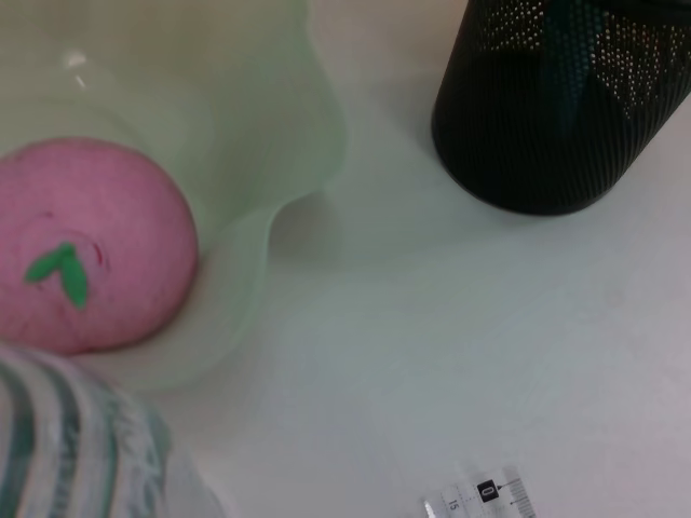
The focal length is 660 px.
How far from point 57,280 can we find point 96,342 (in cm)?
2.2

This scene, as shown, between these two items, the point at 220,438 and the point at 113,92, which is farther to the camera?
the point at 113,92

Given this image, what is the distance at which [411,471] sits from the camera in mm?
204

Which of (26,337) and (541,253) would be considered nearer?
(26,337)

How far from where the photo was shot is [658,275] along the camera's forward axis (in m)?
0.24

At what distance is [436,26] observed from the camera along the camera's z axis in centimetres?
29.2

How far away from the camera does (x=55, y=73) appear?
26.2 centimetres

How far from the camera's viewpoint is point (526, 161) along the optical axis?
230 millimetres

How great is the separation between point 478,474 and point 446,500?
1.3cm

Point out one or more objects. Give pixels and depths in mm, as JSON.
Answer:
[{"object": "pen holder", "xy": [561, 97], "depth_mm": 204}]

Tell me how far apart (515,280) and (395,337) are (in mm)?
50

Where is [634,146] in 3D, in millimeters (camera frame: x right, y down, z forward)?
(100, -39, 223)

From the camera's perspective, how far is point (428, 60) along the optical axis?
0.28 meters

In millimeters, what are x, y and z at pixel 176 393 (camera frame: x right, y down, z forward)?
(-51, 42, 210)

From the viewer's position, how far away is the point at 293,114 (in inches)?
8.63

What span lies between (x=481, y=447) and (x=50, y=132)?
0.631ft

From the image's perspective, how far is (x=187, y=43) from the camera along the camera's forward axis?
248 mm

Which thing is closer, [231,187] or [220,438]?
[220,438]
